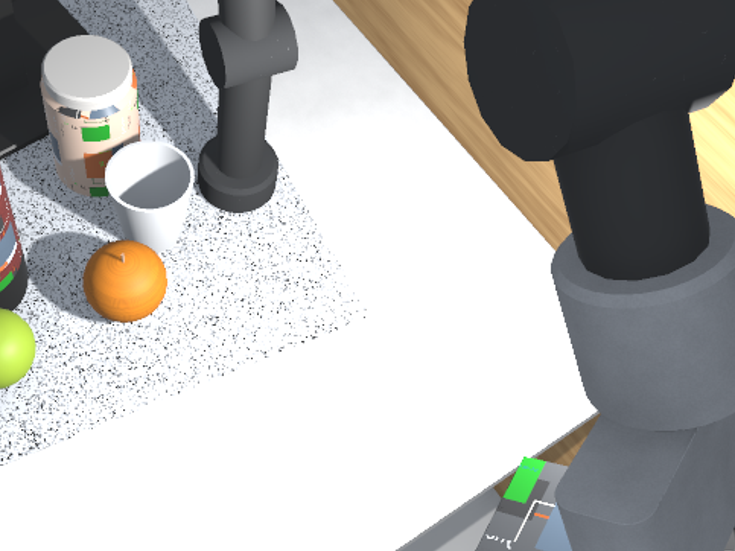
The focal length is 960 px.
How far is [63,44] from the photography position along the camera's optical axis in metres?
0.753

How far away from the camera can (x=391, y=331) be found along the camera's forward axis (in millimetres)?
823

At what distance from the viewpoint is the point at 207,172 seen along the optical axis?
0.831 m

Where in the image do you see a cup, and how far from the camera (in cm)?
(151, 186), 82.2 cm

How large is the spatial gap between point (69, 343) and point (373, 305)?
0.256 m

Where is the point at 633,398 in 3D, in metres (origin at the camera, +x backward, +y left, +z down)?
(-0.321, -0.087, 0.040)

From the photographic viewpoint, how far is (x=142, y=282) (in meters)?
0.743

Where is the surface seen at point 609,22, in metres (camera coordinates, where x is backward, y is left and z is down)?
(-0.256, -0.063, -0.067)

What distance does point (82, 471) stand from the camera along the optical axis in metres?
0.719

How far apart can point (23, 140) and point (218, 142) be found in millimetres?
186

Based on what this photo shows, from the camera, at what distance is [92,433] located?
734mm

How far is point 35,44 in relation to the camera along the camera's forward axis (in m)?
0.904

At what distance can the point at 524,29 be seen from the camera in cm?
26.6
